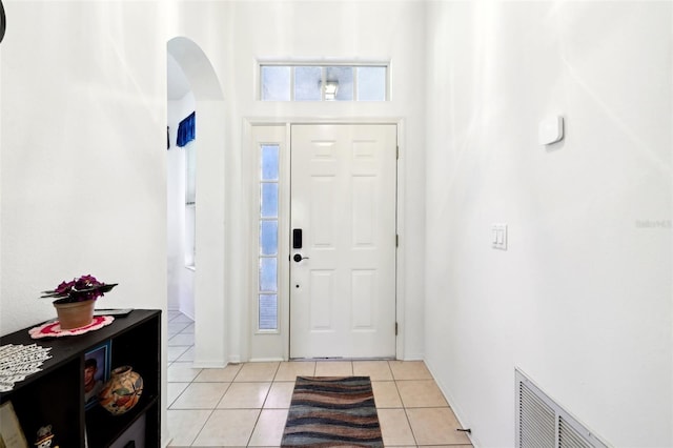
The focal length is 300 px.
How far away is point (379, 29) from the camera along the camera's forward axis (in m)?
2.74

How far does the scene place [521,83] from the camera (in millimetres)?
1305

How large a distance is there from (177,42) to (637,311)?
2732mm

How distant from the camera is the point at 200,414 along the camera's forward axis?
1.98 m

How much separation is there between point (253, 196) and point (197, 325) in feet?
4.00

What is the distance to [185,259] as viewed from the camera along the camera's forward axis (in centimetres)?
411

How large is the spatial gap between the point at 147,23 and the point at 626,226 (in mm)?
2204

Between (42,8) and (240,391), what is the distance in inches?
91.6

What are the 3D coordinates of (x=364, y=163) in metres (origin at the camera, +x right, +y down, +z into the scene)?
(0.25, -0.55, 2.77)

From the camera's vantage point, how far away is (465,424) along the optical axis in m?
1.82

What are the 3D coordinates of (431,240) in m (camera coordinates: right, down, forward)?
(0.80, 0.14, 2.56)

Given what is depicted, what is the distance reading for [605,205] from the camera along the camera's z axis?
885 mm

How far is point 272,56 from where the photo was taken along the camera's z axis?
274 centimetres

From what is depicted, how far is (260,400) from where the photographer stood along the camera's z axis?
2.14m

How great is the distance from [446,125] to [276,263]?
1.82 metres

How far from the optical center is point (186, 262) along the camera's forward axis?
4090 mm

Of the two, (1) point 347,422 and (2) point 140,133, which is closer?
(2) point 140,133

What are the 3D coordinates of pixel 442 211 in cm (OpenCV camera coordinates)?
(81, -9, 233)

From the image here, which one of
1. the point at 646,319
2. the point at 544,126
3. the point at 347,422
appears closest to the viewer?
the point at 646,319

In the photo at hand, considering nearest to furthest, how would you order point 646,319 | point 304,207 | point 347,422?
point 646,319 → point 347,422 → point 304,207

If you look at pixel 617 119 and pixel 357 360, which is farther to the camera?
pixel 357 360

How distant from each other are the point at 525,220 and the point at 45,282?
1820 millimetres

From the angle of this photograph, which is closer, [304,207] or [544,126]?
[544,126]
